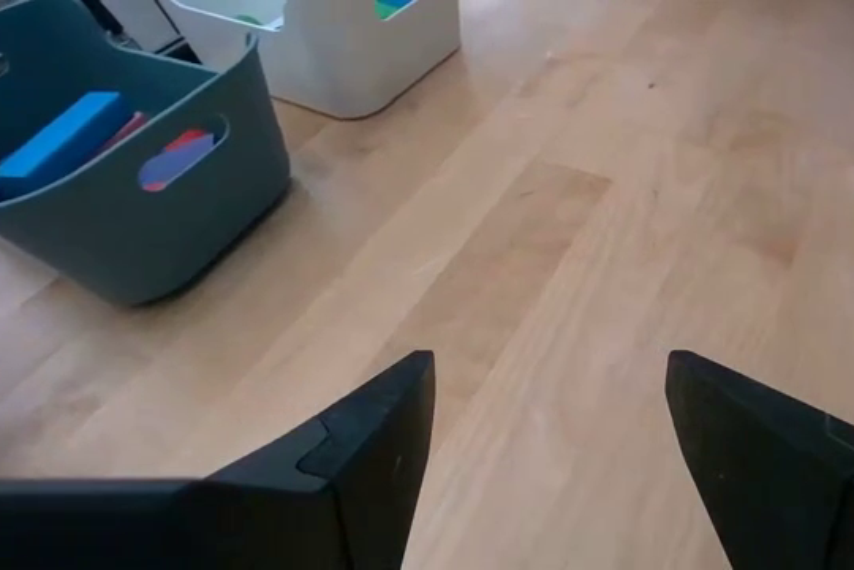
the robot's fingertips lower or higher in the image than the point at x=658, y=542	higher
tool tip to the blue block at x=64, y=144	30 centimetres
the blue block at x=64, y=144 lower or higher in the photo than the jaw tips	higher
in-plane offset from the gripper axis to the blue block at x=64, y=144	24 centimetres to the left / 4 centimetres up
